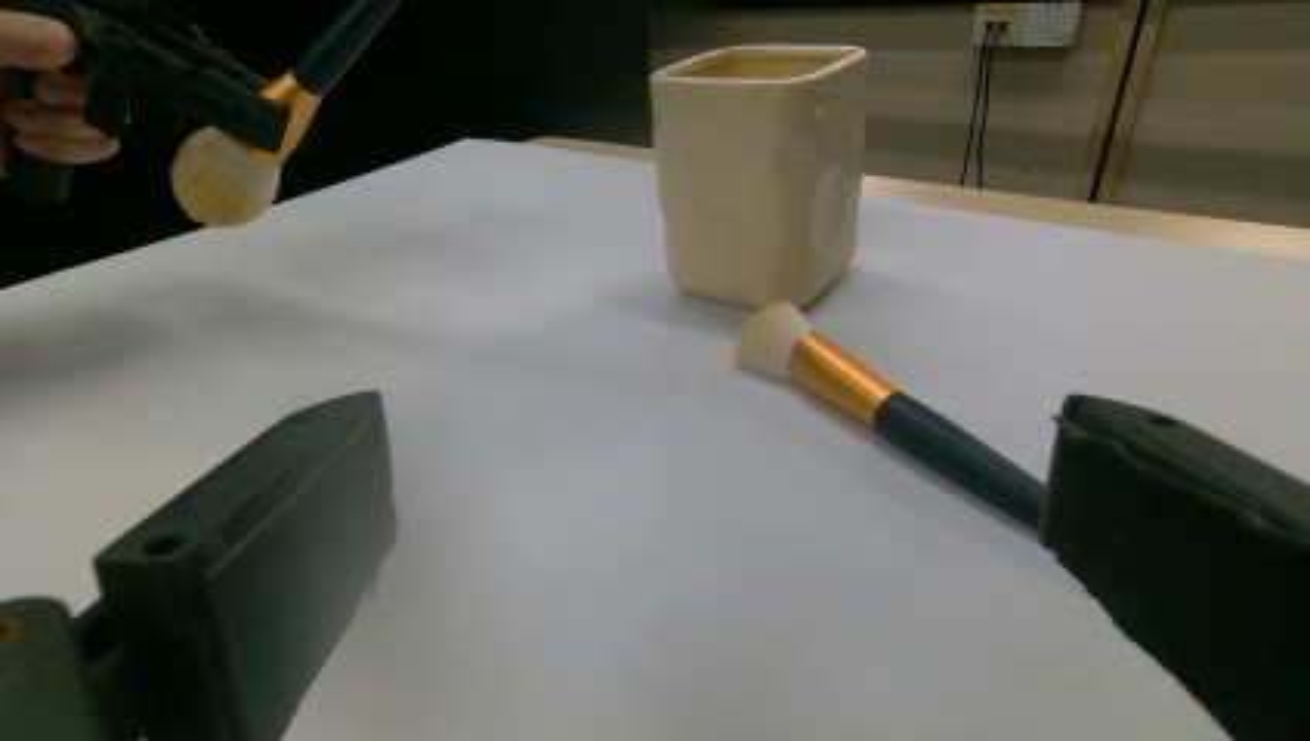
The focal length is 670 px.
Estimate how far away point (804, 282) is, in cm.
31.2
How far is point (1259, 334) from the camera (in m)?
0.274
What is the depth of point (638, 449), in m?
0.254
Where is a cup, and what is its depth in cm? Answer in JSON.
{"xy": [758, 106], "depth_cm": 26.9}
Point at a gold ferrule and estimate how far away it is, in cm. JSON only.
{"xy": [826, 372], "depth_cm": 25.7}
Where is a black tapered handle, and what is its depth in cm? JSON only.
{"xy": [925, 436], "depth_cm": 22.5}
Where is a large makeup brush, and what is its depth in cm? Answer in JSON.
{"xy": [223, 171], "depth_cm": 32.5}
